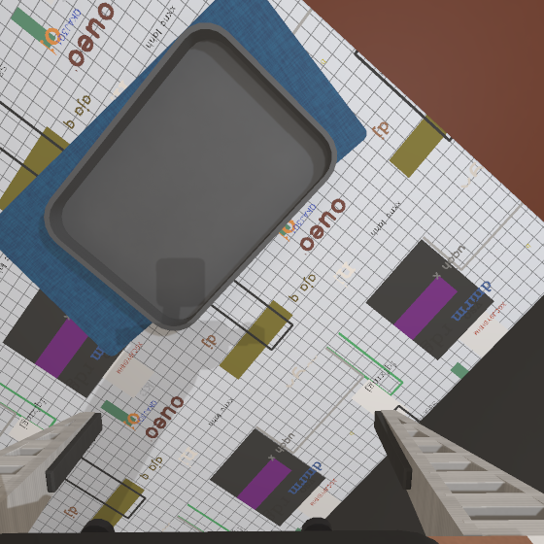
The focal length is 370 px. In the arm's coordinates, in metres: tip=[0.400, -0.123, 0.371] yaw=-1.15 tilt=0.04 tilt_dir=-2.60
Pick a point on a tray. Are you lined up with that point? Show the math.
Tray: pixel (190, 179)
Spot straight below the gripper: (260, 252)
Offset right in the picture ≈ -0.075 m
Offset up in the picture ≈ 0.082 m
Picture right, in the arm's axes = (cos(yaw), sin(yaw)) = (cos(-1.15), sin(-1.15)) = (0.408, -0.913)
Picture up, in the arm's axes = (-sin(yaw), cos(yaw)) = (0.913, 0.408)
Move = offset right × picture right + offset up × picture up = -0.075 × (0.408, -0.913) + 0.082 × (0.913, 0.408) = (0.044, 0.102) m
Goal = tip + move = (0.400, -0.123) + (0.044, 0.102) = (0.444, -0.021) m
Length of the move = √(0.044² + 0.102²) = 0.111 m
Lined up (within 0.02 m)? 0.111 ≥ 0.02, so no
